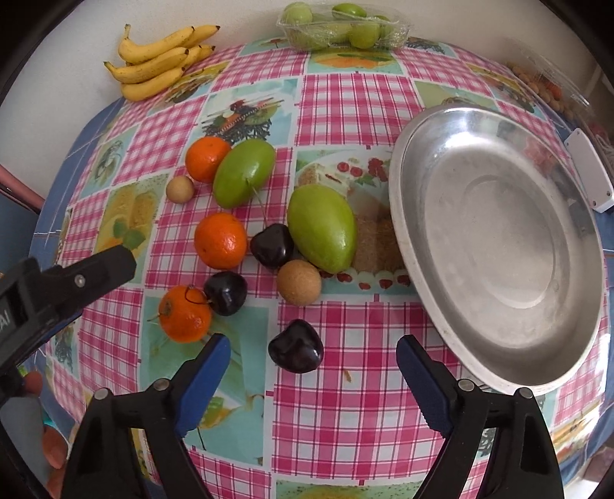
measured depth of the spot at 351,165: 0.16 metres
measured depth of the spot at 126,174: 0.21 metres
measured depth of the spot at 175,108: 0.23 metres
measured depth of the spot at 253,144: 0.15 metres
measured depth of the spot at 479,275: 0.13 metres
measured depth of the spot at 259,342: 0.14 metres
